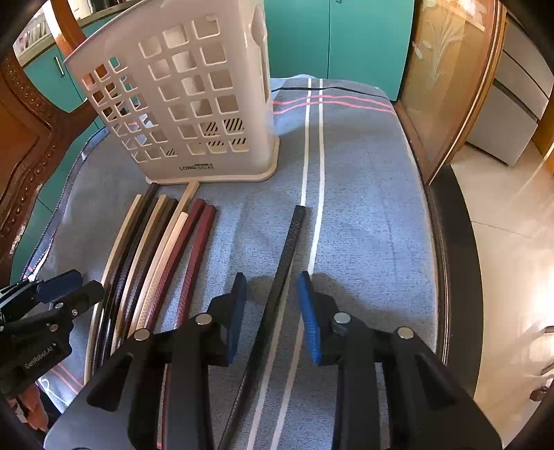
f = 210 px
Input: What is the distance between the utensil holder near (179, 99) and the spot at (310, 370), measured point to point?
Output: As the crow flies, the utensil holder near (179, 99) to the spot at (310, 370) is 0.180 m.
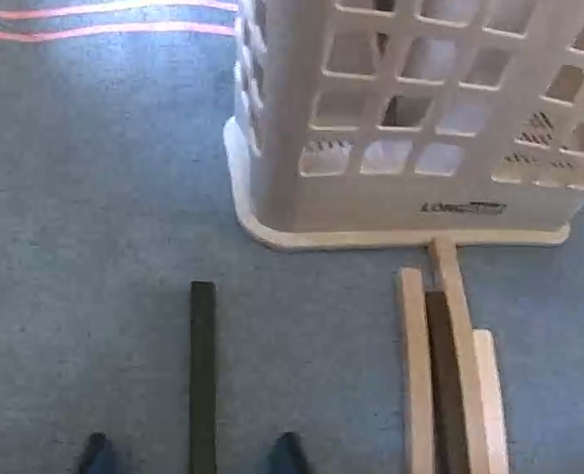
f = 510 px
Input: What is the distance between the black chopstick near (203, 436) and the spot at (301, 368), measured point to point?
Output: As the crow flies, the black chopstick near (203, 436) to the spot at (301, 368) is 0.033 m.
